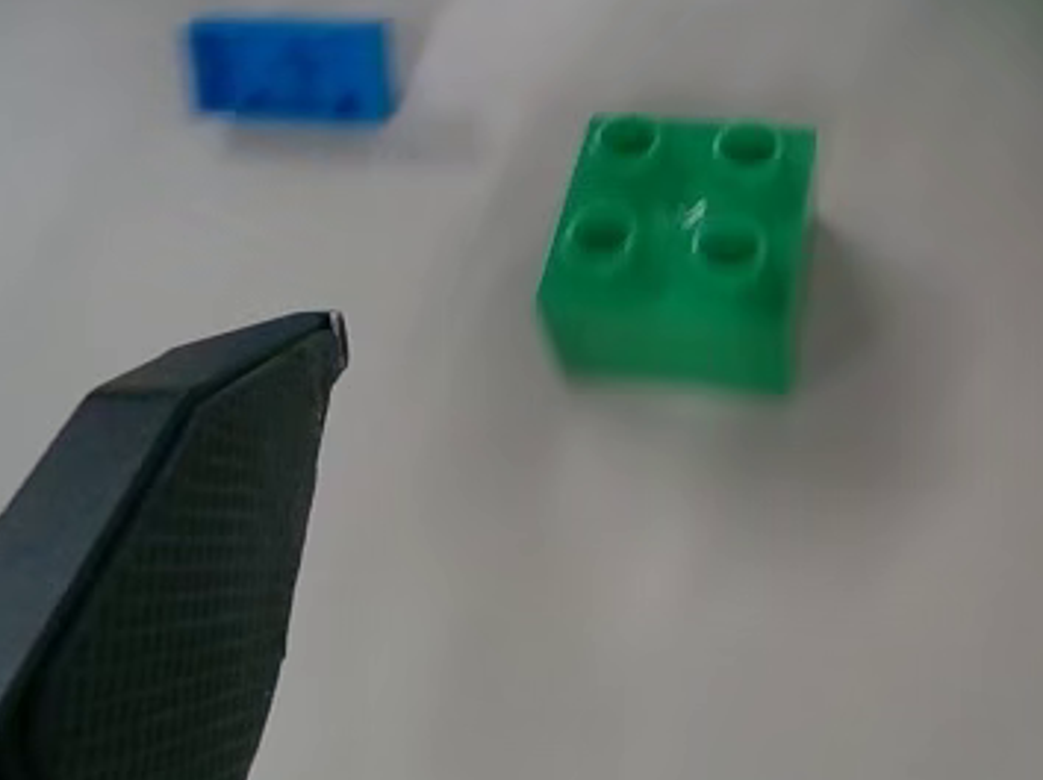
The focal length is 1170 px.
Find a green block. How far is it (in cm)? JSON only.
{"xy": [682, 245], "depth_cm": 14.0}
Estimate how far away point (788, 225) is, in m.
0.14
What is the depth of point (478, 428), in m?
0.15
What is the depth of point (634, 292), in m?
0.14
